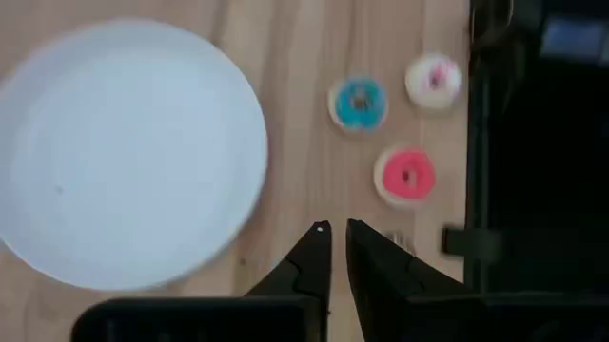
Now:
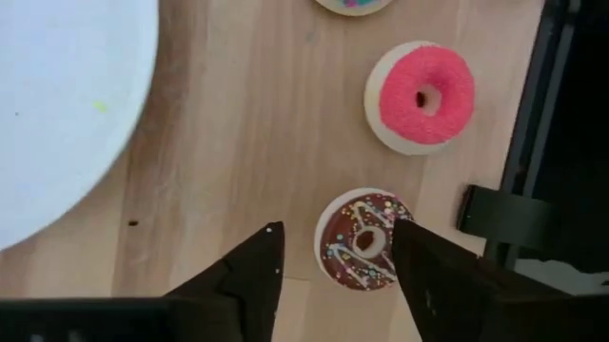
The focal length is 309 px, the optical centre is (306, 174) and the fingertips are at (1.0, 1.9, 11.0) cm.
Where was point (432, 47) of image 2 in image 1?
[406, 150]
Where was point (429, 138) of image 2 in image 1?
[414, 198]
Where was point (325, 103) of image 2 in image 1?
[351, 181]
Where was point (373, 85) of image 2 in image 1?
[377, 170]
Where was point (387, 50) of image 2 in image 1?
[383, 150]
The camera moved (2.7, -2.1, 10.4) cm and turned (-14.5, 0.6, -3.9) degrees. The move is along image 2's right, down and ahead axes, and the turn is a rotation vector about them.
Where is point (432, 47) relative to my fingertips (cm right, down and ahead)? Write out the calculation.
In image 1: (406, 150)
Lens distortion: small, but the point shifts too little to triangulate reliably
Depth ≈ 13.6 cm
Right of the camera = (x - centre x) × depth / focal length = (432 - 306) × 13.6 / 309 = 5.5 cm
Down from the camera = (y - centre y) × depth / focal length = (47 - 174) × 13.6 / 309 = -5.6 cm
From the fingertips = (right, down, depth) - fingertips = (5.5, -5.6, 13.6) - (1.0, 1.9, 11.0) = (4.5, -7.5, 2.6) cm
Between the fingers? no
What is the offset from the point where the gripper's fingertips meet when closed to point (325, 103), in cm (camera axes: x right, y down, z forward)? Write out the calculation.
In image 1: (351, 181)
Lens distortion: small
Corrected for the turn = (351, 181) rotated by (14.5, -0.6, 3.9) degrees = (351, 105)
Parallax in x = 351 - 325 = 26 px
Pixels from centre = 351 - 306 = 45 px
Depth = (focal length × move right - pixels from centre × move ahead) / parallax = (309 × 2.7 - 45 × 10.4) / 26 = (834.3 - 468) / 26 = 366.3 / 26 = 14.1 cm
Right of the camera = (x - centre x) × depth / focal length = (325 - 306) × 14.1 / 309 = 0.9 cm
Down from the camera = (y - centre y) × depth / focal length = (103 - 174) × 14.1 / 309 = -3.2 cm
From the fingertips = (right, down, depth) - fingertips = (0.9, -3.2, 14.1) - (1.0, 1.9, 11.0) = (-0.1, -5.1, 3.1) cm
Between the fingers? no
